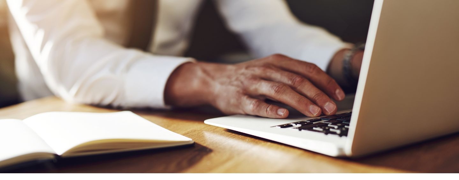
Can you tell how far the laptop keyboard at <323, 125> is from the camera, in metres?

0.466 metres.

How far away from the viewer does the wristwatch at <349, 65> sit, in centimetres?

69.0 centimetres.

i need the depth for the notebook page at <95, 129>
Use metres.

0.459 metres.

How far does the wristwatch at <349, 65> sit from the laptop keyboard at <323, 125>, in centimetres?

24.8 centimetres.

